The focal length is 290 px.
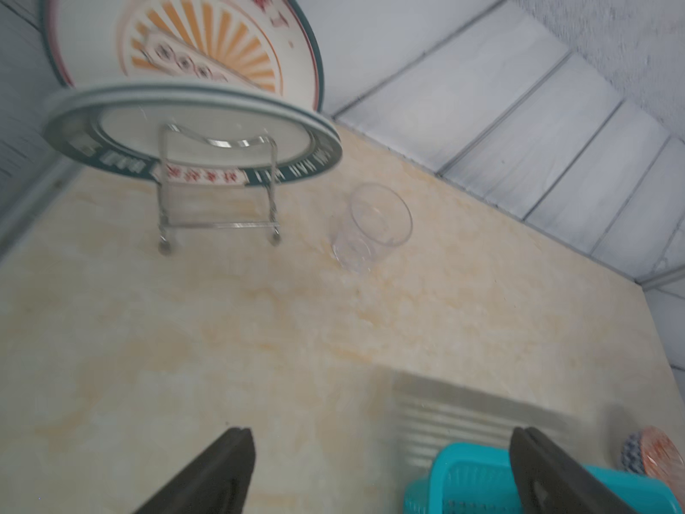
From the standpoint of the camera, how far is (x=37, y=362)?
253 mm

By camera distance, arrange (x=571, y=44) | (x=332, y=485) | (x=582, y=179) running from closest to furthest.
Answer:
1. (x=332, y=485)
2. (x=571, y=44)
3. (x=582, y=179)

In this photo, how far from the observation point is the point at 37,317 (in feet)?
0.88

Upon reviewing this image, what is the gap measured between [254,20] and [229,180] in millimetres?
142

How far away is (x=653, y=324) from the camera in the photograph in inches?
24.65

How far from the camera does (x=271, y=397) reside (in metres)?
0.29

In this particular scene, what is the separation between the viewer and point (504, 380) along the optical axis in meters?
0.40

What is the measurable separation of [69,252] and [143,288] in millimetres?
67

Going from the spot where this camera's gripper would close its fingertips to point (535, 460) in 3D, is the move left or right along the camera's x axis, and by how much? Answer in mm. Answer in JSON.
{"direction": "right", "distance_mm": 42}

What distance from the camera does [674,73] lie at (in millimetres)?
365

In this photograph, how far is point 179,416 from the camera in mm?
264

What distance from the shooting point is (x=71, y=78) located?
0.768ft

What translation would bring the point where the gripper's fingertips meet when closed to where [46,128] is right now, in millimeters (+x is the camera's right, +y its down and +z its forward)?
(-174, -121, 90)

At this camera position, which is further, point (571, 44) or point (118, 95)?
point (571, 44)

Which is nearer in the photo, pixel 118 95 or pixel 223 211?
pixel 118 95

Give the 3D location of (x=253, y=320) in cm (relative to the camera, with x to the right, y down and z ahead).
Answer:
(-9.4, 6.5, 32.1)

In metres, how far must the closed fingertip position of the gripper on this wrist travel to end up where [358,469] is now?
0.25

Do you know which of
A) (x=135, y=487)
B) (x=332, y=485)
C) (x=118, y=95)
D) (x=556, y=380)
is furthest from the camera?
(x=556, y=380)

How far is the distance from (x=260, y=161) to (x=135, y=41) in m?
0.12

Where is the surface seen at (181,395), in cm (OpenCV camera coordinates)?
(-14.4, 11.8, 27.2)

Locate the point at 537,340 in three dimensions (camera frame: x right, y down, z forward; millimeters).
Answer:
(335, 134, 454)

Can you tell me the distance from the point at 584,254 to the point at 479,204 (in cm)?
34.6

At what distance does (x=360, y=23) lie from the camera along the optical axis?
0.42 metres

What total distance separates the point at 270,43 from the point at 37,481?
14.13 inches

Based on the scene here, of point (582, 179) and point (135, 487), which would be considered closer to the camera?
point (135, 487)

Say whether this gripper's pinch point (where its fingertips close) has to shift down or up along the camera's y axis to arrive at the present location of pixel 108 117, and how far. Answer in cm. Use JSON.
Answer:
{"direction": "up", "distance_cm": 13.8}

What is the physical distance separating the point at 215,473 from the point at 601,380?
0.66 meters
